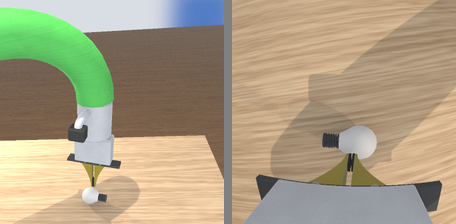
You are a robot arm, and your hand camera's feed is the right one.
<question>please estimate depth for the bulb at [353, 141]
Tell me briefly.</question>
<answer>In camera coordinates, the bulb at [353, 141] has a depth of 7.0 inches.</answer>
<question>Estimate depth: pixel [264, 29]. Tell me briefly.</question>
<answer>Pixel [264, 29] appears at a camera distance of 8.5 inches.</answer>
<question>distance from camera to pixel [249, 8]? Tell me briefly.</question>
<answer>The distance between the lens and pixel [249, 8] is 8.6 inches.</answer>
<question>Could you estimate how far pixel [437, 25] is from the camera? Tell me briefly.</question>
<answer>The distance between the lens and pixel [437, 25] is 8.2 inches.</answer>
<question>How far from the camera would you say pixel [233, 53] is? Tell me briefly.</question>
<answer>In this image, the depth of pixel [233, 53] is roughly 8.6 inches.</answer>
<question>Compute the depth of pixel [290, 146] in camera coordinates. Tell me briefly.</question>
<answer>Pixel [290, 146] appears at a camera distance of 8.5 inches.</answer>
